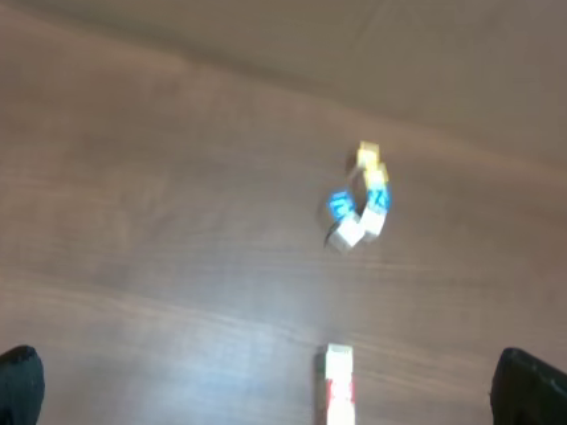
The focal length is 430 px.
Query: Give the depth of the point at x=40, y=126 relative to the camera. (in cm)
Result: 52.0 centimetres
Query: Using depth, how far is the point at x=364, y=327 from the point at x=492, y=201? (in cm)
Result: 31.6 centimetres
Query: What's the distance from my viewpoint to the point at x=256, y=41? (in cm)
Result: 62.6 centimetres
Query: Measure how far the point at x=256, y=41 and the point at x=40, y=126 are from each other. (in cm)
Result: 31.6 centimetres
Query: So how far away from us is the point at x=364, y=327 in this picture? (in cm)
Result: 53.9 centimetres
Query: Is the camera closer to the point at x=314, y=317 than to the point at x=492, y=201? True or false?
Result: True
